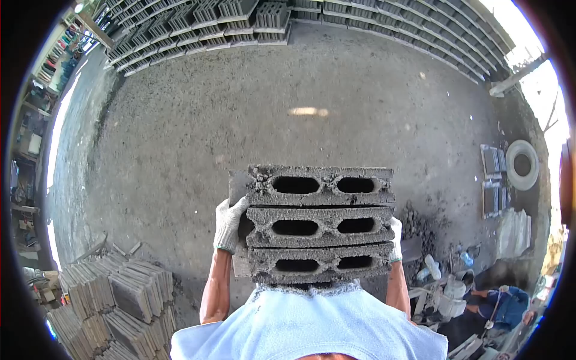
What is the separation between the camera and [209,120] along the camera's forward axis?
138.9 cm

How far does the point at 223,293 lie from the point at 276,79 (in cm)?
156.8

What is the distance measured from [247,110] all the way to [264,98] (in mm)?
171

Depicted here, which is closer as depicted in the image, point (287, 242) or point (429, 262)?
point (287, 242)

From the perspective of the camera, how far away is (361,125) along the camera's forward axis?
4.528 ft

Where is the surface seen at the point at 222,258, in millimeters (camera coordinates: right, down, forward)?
(-164, 178, 387)

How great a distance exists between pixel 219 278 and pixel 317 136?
120.3 centimetres

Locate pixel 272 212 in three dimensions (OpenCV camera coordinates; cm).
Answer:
(-3.4, 5.3, 32.2)

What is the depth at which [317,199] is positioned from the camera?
1.074ft

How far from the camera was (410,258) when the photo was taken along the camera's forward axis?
1.258 meters

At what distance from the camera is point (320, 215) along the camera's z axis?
325 mm

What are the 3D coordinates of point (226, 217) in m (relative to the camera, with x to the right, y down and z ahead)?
(-0.158, 0.084, 0.420)

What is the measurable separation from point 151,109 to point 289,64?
58.10 inches

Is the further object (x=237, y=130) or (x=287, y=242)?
(x=237, y=130)

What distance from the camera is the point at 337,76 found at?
1420 mm

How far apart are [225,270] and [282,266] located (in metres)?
0.140

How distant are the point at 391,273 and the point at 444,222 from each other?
1552 millimetres

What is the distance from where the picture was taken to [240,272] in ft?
1.482

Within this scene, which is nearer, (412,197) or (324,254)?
(324,254)

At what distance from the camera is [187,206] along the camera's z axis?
129.6 cm

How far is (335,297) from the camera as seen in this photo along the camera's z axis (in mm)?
272
